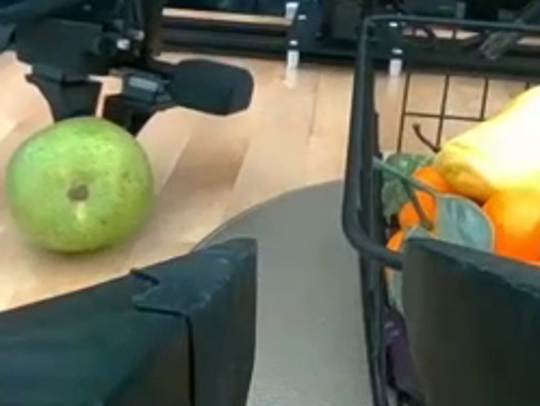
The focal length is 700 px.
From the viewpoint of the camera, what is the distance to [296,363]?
354 mm

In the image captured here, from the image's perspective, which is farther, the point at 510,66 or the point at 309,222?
the point at 510,66

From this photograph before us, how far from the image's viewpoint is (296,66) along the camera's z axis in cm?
74.2

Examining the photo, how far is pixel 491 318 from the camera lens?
3.17 inches

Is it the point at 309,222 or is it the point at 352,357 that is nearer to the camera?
the point at 352,357

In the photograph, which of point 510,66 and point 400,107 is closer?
point 400,107

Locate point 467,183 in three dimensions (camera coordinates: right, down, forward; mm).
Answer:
(97, -10, 345)

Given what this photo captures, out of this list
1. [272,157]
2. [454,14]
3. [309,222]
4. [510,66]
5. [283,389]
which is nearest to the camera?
[283,389]

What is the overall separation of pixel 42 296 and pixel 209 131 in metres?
0.24

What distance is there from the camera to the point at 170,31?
2.597ft

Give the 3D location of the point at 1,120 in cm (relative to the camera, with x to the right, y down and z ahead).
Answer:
(-22.6, -7.0, 58.4)

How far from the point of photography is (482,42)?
77.0cm

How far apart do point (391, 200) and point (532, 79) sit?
45.5 cm

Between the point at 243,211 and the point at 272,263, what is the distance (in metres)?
0.06

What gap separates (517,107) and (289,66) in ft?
1.32

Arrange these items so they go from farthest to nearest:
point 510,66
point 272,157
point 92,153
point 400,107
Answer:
point 510,66
point 400,107
point 272,157
point 92,153

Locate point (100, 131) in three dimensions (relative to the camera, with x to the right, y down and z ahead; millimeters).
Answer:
(-99, -42, 409)

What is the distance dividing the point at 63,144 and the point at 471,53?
0.51 meters

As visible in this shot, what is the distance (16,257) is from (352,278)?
0.20m

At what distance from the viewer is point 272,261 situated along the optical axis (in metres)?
0.43

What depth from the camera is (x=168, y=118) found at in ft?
2.00

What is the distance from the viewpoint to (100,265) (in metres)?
0.41

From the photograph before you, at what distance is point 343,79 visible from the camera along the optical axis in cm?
71.7
